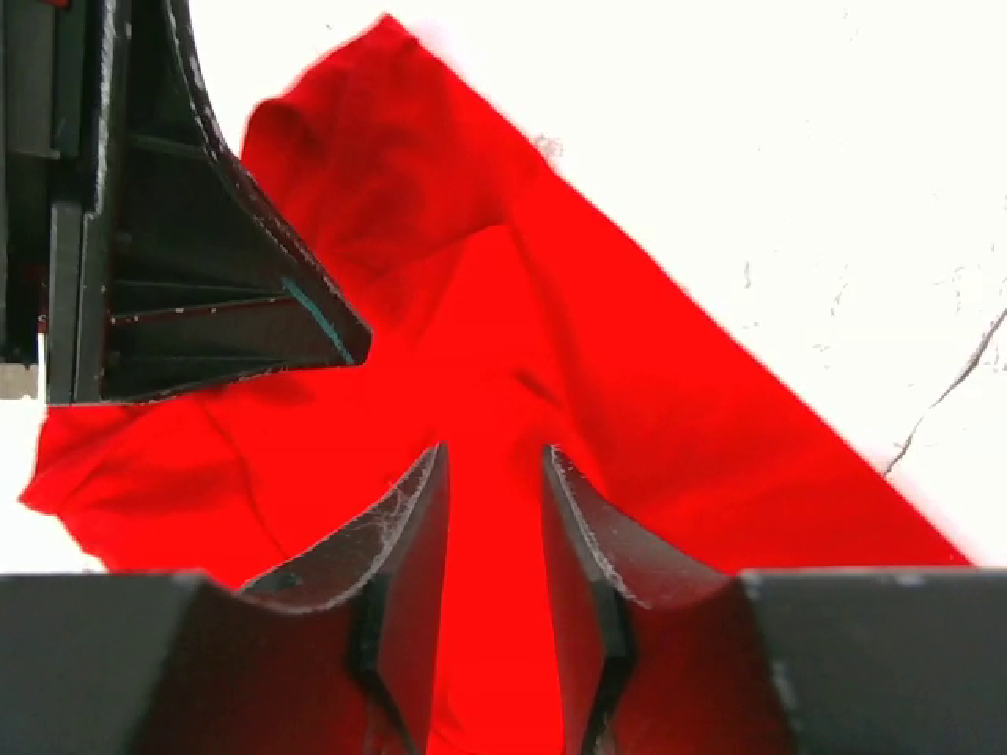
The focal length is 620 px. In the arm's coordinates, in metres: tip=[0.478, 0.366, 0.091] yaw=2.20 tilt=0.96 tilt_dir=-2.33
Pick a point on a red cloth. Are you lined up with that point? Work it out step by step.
Red cloth: pixel (529, 329)
Spot straight below the gripper: (542, 452)
Offset right in the image ≈ -0.004 m
Offset up in the image ≈ 0.042 m
Image right, in the arm's axes = (cos(yaw), sin(yaw)) = (cos(2.20), sin(2.20)) = (-0.589, 0.808)
Image up, in the arm's axes = (-sin(yaw), cos(yaw)) = (-0.808, -0.589)
Move = offset right × image right + offset up × image up = -0.004 × (-0.589, 0.808) + 0.042 × (-0.808, -0.589) = (-0.032, -0.028) m
Goal = tip + move = (0.478, 0.366) + (-0.032, -0.028) = (0.446, 0.338) m
Length of the move = √((-0.032)² + (-0.028)²) = 0.043 m
Lined up (within 0.02 m)? 0.043 ≥ 0.02, so no
